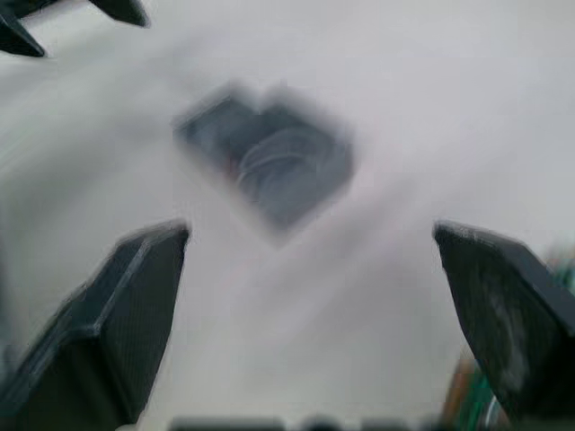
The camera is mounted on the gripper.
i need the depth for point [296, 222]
9.1 inches
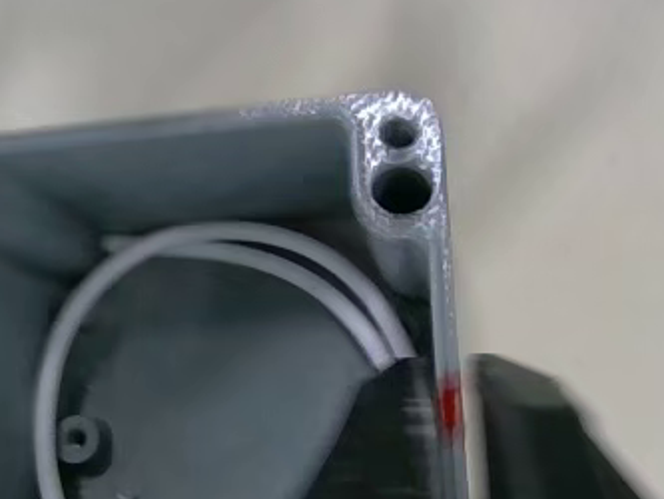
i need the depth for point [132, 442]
4.9 inches
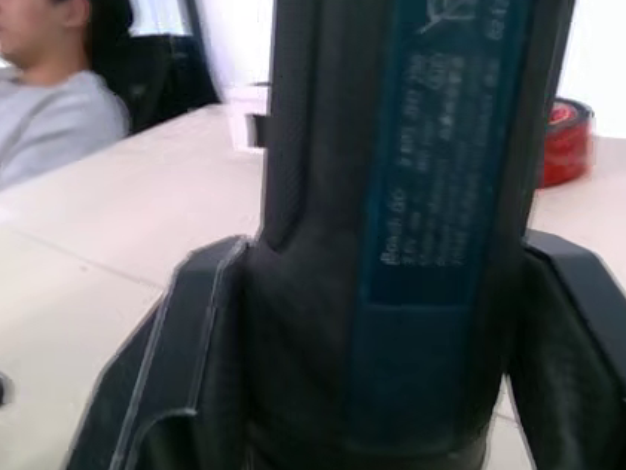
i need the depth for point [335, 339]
2.7 inches
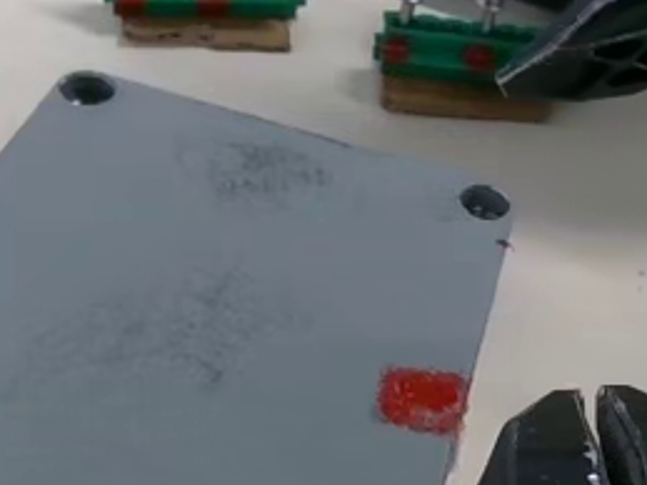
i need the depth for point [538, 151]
9.7 inches
